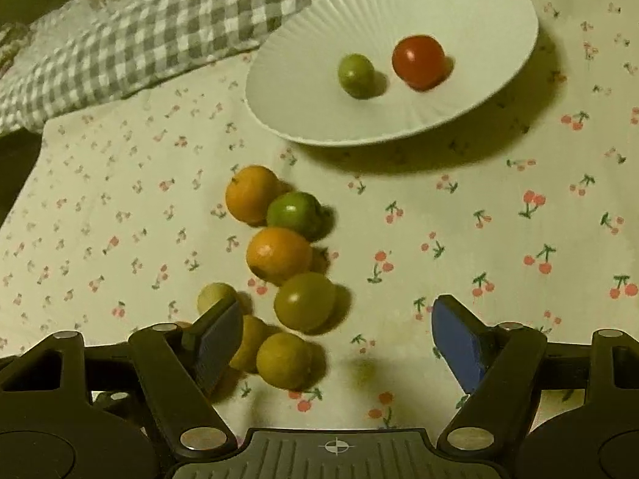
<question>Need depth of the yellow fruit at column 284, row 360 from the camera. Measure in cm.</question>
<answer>Around 19.6 cm.</answer>
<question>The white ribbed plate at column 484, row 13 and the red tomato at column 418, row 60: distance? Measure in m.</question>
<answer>Just about 0.070 m.</answer>
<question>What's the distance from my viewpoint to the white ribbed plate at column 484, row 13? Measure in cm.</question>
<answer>Around 30.1 cm.</answer>
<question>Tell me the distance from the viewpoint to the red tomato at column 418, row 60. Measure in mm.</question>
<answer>Looks like 288 mm.</answer>
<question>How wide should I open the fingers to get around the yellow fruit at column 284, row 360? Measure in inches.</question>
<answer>The yellow fruit at column 284, row 360: about 1.0 in.</answer>
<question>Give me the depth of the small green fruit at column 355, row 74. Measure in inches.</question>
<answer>12.1 in from the camera.</answer>
